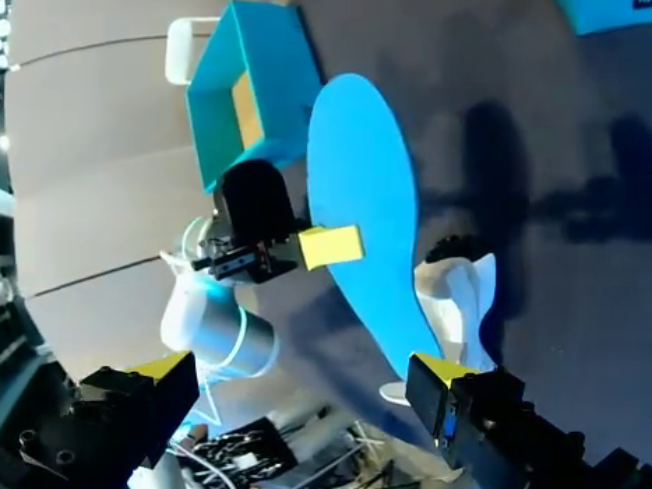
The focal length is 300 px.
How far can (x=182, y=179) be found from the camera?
165.2 centimetres

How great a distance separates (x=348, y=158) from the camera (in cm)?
18.1

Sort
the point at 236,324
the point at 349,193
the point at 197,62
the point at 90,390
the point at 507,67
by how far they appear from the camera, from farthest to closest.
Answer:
the point at 197,62 > the point at 236,324 > the point at 507,67 > the point at 349,193 > the point at 90,390

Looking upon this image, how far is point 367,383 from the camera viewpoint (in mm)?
595

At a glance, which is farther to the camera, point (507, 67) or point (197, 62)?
point (197, 62)

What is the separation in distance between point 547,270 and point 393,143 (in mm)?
259

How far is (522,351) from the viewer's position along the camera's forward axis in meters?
0.306

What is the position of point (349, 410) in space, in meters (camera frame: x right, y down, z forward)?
(0.070, 0.438, 0.693)

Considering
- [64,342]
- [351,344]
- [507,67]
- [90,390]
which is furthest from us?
[64,342]

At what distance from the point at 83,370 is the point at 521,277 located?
85.68 inches

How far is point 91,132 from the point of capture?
1.226 m

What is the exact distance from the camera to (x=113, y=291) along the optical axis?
1.304 m

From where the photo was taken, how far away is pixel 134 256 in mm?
1372

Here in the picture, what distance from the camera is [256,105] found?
1.276ft

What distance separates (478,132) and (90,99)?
192.8 cm

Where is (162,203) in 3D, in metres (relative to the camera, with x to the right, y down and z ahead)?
(-0.966, -0.251, 1.546)

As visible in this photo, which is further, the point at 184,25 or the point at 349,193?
the point at 184,25

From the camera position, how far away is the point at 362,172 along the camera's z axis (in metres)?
0.176

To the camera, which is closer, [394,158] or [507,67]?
[394,158]

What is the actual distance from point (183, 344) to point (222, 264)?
0.621 ft

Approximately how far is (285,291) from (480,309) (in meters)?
0.566

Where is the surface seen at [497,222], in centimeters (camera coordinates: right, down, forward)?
(20.6, -2.6, 30.9)

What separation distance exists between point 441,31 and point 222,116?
61.6cm
